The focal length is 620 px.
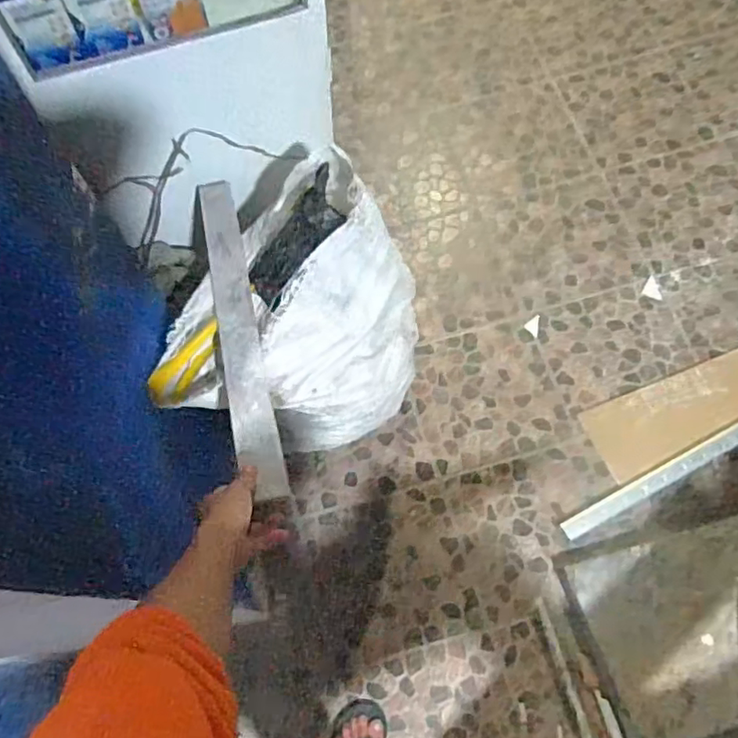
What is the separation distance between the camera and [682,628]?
48.96 inches

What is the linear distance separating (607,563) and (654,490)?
20.4cm

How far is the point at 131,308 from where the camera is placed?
0.87 meters

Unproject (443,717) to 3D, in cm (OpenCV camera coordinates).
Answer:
(14.8, 70.1, 122.2)

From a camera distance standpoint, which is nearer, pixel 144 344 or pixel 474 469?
pixel 144 344

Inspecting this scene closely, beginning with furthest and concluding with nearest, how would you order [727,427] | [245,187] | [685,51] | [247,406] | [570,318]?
1. [685,51]
2. [570,318]
3. [727,427]
4. [245,187]
5. [247,406]

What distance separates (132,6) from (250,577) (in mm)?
999

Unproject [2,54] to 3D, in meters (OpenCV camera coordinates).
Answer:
(-0.486, -0.415, 0.817)

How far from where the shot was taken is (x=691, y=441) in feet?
4.52

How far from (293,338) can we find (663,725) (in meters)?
1.01

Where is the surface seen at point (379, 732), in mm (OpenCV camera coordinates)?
(19, 727, 1204)

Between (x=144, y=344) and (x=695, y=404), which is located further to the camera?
(x=695, y=404)

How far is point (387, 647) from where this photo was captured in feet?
4.12

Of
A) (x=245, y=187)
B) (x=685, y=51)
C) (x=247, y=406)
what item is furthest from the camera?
(x=685, y=51)

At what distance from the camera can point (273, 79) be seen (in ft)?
3.40

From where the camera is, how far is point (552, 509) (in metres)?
1.36

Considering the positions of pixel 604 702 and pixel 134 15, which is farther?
pixel 604 702

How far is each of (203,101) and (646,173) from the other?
1190mm

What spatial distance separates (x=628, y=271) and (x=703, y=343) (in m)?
0.25

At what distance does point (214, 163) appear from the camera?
1.11 m

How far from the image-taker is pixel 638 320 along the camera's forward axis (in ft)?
5.06

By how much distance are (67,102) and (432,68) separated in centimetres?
125.2

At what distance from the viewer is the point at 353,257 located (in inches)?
38.08
